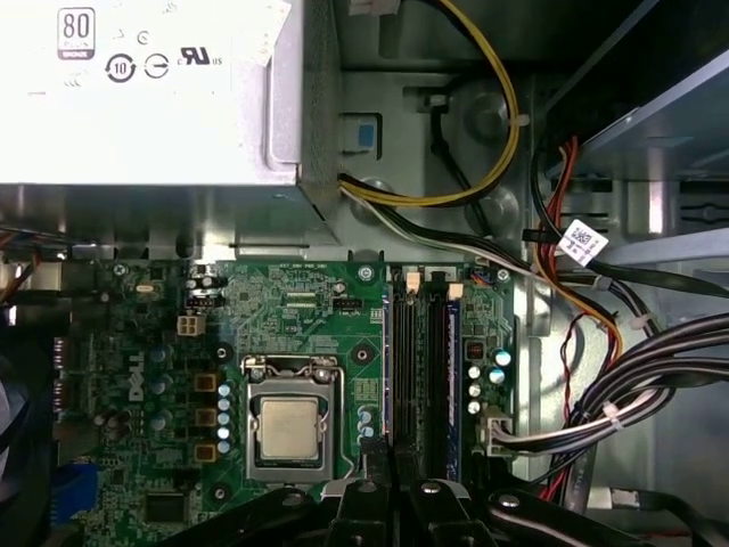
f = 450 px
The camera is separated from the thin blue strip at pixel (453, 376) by 226 mm.
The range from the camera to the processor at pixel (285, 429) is 233 mm.
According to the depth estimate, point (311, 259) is 246 mm from the camera.
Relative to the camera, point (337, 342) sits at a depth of 239 mm.
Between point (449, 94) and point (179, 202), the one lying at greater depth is point (449, 94).
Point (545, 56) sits 226 mm from the camera.
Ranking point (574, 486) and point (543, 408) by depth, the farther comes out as point (543, 408).
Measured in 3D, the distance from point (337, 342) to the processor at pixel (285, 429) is 52 mm.
